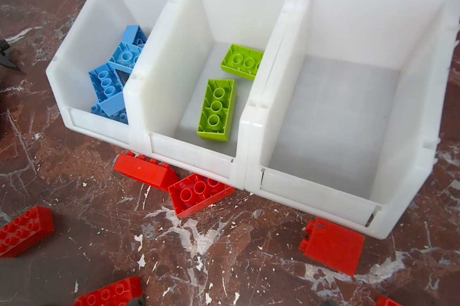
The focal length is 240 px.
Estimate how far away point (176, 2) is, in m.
0.242
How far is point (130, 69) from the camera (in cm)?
27.2
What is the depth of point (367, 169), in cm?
22.9
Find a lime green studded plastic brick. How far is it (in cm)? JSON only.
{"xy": [215, 125], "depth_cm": 25.4}
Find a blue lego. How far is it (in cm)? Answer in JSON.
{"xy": [126, 55], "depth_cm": 28.4}
